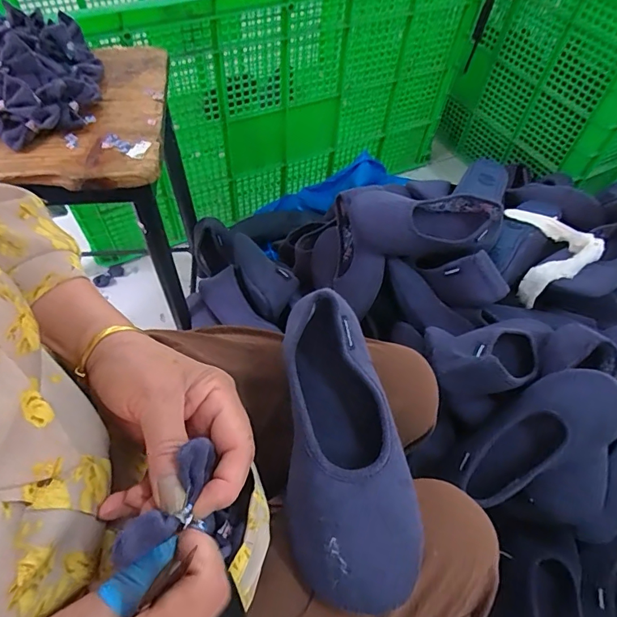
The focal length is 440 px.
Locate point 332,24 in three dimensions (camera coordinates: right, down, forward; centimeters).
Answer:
(4.9, -57.6, 89.0)

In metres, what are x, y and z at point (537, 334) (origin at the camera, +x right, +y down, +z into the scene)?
(0.327, 0.037, 0.627)

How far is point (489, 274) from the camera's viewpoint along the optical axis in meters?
0.645

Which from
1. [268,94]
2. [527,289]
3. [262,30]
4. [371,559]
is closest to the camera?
[371,559]

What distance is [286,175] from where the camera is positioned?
1153mm

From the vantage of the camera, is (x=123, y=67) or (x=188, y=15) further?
(x=188, y=15)

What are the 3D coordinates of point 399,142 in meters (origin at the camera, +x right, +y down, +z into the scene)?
(0.262, -0.481, 1.274)

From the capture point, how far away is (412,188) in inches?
31.27

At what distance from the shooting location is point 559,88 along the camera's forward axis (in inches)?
41.86

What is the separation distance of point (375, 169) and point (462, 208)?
0.497 m

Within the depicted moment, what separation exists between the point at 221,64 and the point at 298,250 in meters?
0.410

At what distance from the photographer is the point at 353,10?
886mm

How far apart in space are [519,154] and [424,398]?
106.2 centimetres

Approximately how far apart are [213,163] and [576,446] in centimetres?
88.7

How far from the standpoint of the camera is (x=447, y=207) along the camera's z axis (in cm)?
72.2

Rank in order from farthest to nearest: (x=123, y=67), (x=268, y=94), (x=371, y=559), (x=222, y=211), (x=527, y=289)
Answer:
(x=222, y=211) → (x=268, y=94) → (x=527, y=289) → (x=123, y=67) → (x=371, y=559)

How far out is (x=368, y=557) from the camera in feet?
0.970

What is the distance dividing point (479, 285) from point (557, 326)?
4.97 inches

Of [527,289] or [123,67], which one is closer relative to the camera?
[123,67]

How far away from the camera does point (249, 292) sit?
72.7 cm

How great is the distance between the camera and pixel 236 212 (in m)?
1.180

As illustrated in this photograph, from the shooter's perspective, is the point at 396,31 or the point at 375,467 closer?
the point at 375,467

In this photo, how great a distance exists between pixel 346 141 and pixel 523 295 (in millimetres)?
653
